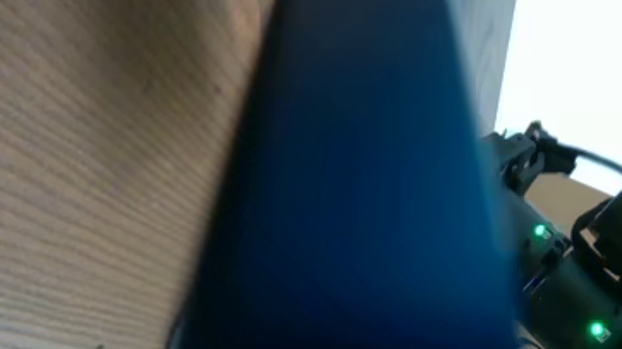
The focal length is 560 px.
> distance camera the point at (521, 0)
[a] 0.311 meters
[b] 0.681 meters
[b]
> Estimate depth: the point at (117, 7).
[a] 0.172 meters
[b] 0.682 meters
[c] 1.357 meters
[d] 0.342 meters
[a]
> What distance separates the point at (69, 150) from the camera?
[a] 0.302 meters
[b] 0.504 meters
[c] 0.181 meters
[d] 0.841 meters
[c]
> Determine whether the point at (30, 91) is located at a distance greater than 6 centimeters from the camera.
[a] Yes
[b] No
[a]
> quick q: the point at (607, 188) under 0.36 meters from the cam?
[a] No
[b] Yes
[a]
